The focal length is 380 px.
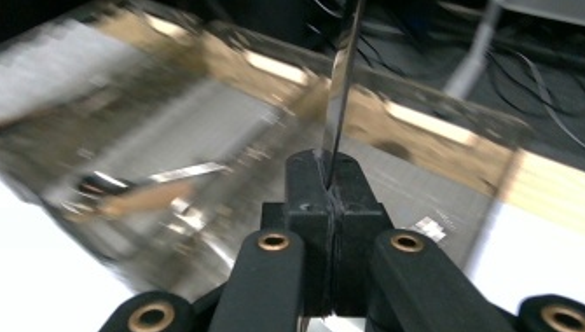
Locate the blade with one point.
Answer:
(346,56)

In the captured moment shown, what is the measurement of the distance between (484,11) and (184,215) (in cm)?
196.8

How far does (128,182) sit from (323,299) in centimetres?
32.8

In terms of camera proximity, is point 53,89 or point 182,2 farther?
point 182,2

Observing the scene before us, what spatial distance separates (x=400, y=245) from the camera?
6.9cm

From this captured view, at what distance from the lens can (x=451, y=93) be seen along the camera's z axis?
4.698 feet

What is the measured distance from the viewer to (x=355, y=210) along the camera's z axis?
76mm

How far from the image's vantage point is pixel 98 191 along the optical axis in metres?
0.34

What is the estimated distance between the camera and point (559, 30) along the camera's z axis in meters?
1.66

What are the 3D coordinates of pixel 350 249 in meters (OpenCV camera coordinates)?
(0.011, 0.016, 0.077)

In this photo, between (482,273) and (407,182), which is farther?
(407,182)

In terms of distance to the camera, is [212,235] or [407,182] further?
[407,182]

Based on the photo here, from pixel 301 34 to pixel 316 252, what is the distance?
1506 millimetres

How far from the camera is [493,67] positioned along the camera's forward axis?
156.1cm

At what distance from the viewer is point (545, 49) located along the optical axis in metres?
1.61

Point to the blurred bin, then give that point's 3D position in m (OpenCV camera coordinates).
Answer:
(126, 117), at (-0.192, -0.056, 0.430)

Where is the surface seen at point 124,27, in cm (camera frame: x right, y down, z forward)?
(-23.9, -19.8, 52.4)

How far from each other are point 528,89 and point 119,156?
1.54 meters

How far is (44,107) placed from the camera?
0.45 meters
